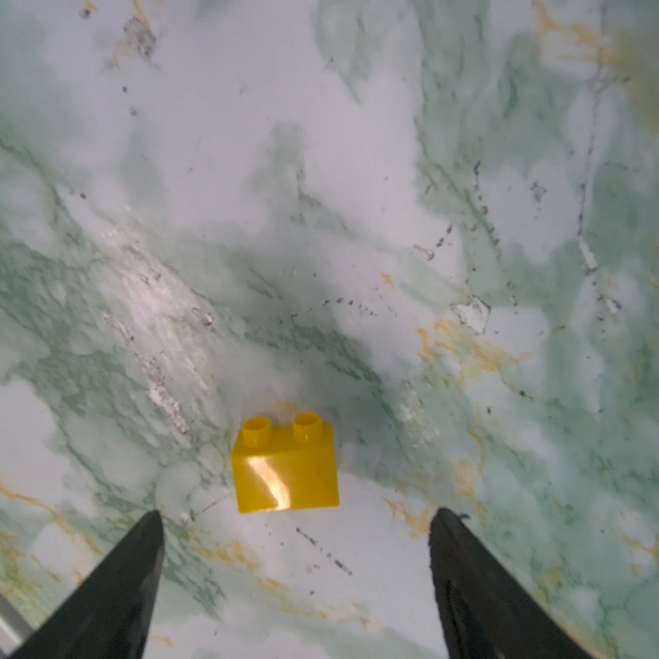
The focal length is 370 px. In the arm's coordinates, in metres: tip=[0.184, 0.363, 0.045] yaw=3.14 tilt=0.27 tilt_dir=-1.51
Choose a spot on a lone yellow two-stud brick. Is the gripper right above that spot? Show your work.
Lone yellow two-stud brick: pixel (286, 464)
Where the gripper would land: (291, 486)
Error right in the picture ≈ -0.002 m
Error up in the picture ≈ 0.007 m
Picture right, in the arm's axes = (cos(yaw), sin(yaw)) = (cos(3.14), sin(3.14)) = (-1.000, 0.002)
Picture up, in the arm's axes = (-sin(yaw), cos(yaw)) = (-0.002, -1.000)
Move = error right × picture right + error up × picture up = -0.002 × (-1.000, 0.002) + 0.007 × (-0.002, -1.000) = (0.002, -0.007) m
New position = tip + move = (0.184, 0.363) + (0.002, -0.007) = (0.186, 0.356) m
Distance to move = √(0.002² + (-0.007)²) = 0.007 m
Lined up (within 0.02 m)? 0.007 < 0.02, so yes
